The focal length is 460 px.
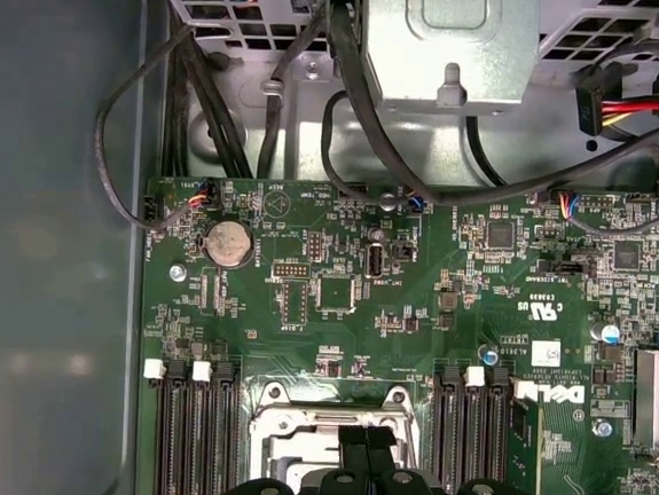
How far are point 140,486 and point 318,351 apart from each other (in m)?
0.101

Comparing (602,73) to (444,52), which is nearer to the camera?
(444,52)

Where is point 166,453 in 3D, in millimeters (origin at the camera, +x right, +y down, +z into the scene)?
(-73, 92, 201)

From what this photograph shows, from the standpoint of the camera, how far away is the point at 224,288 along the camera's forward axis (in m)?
0.207

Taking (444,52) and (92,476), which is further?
(92,476)

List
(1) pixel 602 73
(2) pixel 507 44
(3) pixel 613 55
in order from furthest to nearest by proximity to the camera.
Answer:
(3) pixel 613 55
(1) pixel 602 73
(2) pixel 507 44

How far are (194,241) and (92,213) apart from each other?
0.048 metres

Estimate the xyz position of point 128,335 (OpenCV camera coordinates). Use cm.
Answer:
(-8.9, 3.9, 20.0)

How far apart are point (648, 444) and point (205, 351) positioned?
200mm

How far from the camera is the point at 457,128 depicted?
221 mm

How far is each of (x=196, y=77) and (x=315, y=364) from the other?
0.479 feet

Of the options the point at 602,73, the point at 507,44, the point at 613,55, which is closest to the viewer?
the point at 507,44

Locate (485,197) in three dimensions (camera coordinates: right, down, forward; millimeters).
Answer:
(68, -22, 199)

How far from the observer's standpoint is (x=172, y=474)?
0.201 metres

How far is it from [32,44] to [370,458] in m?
0.154

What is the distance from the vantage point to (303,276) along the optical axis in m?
0.207

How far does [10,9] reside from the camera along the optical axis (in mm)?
124

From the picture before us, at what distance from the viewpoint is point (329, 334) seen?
20.6 centimetres

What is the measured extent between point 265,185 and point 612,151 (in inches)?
5.92

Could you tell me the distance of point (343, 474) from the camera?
0.106 metres

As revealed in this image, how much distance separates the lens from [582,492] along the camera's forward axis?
203 millimetres

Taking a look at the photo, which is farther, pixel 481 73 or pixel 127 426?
pixel 127 426

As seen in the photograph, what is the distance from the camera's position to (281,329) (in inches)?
8.11
